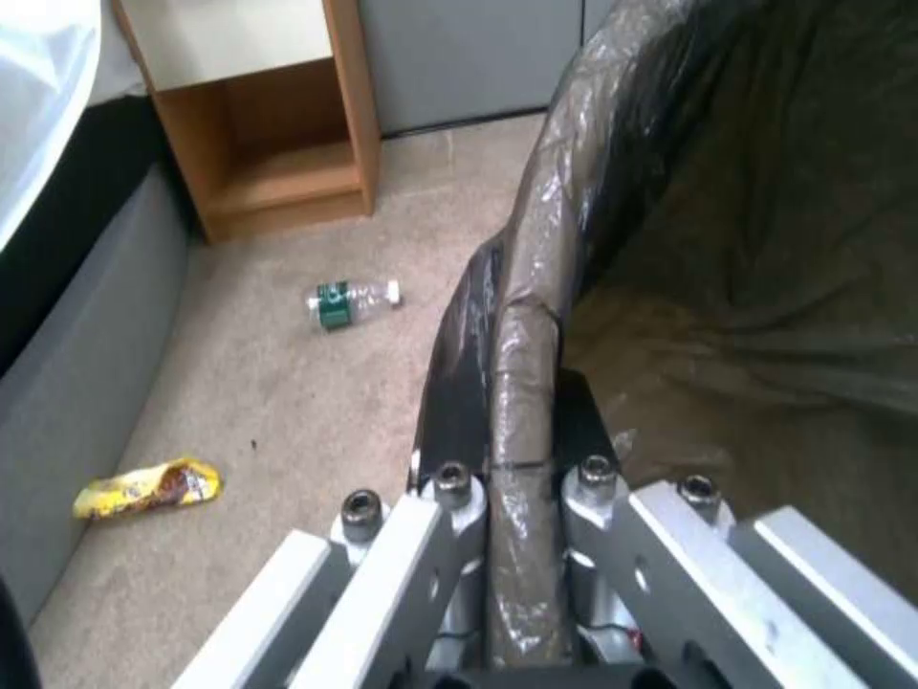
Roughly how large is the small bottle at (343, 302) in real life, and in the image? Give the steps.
Physical size ≈ 16.2 cm
Endpoints: (309, 310), (398, 290)
Size in the image = √((398 - 309)² + (310 - 290)²) = 91 px
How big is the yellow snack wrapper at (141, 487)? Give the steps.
Physical size ≈ 20.0 cm
Endpoints: (76, 498), (219, 475)
Size in the image = √((219 - 76)² + (498 - 475)²) = 145 px
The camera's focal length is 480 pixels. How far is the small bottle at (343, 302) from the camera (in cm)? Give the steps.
Distance = focal length · physical size / size in the image = 480 · 16.2 / 91 = 85.5 cm
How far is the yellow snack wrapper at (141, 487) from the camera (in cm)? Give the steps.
Distance = focal length · physical size / size in the image = 480 · 20.0 / 145 = 66.2 cm
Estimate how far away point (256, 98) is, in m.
1.208
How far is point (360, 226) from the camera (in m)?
1.078
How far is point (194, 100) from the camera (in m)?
1.045
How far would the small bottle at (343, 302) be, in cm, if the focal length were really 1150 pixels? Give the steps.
Distance = focal length · physical size / size in the image = 1150 · 16.2 / 91 = 204.7 cm
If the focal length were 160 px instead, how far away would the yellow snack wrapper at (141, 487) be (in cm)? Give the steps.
Distance = focal length · physical size / size in the image = 160 · 20.0 / 145 = 22.1 cm
